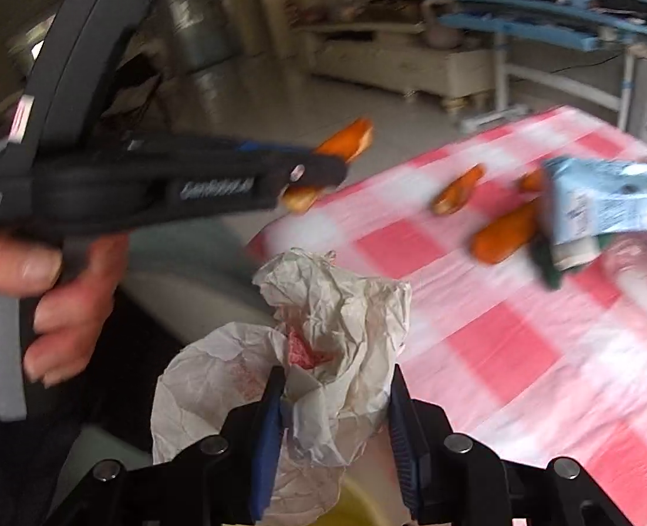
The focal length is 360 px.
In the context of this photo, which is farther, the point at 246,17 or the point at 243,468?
the point at 246,17

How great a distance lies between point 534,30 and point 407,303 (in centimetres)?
108.9

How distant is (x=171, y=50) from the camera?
3831 millimetres

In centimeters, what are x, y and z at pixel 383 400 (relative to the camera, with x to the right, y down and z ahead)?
(1.8, 4.0, 9.9)

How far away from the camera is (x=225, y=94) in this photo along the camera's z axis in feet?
9.276

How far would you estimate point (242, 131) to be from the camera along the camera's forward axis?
76.18 inches

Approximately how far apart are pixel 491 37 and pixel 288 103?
4.272ft

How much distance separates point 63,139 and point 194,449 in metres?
0.090

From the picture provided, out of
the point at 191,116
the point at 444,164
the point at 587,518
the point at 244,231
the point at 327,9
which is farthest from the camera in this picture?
the point at 191,116

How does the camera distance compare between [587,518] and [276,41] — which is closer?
[587,518]

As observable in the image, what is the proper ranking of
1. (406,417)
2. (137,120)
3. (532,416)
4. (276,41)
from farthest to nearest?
(276,41)
(137,120)
(532,416)
(406,417)

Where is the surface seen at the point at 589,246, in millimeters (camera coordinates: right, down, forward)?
(164, -13, 179)

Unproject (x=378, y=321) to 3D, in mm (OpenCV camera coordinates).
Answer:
(18, 18, 112)

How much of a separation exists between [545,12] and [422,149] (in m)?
0.715

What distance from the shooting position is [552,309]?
199mm

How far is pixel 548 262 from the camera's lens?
20.7 centimetres

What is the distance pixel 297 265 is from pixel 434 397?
0.365 ft

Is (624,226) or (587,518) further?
(624,226)

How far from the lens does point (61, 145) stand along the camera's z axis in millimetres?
78

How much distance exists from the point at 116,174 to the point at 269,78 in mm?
3280

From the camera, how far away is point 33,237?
3.21 inches

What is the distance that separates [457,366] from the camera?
187mm

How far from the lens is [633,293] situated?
189 mm
